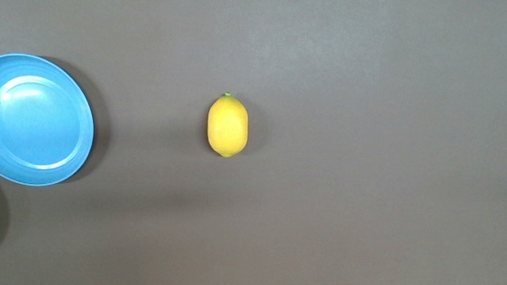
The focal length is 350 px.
Would the lemon fit inside a box that only just holds the blue plate located at column 26, row 117? Answer: yes
Taking min over x of the image's centre point and the blue plate located at column 26, row 117, which would be picked, the centre or the object? Answer: the object
Which side, left or right, should the arm veer to avoid clipping the blue plate located at column 26, row 117? Answer: right
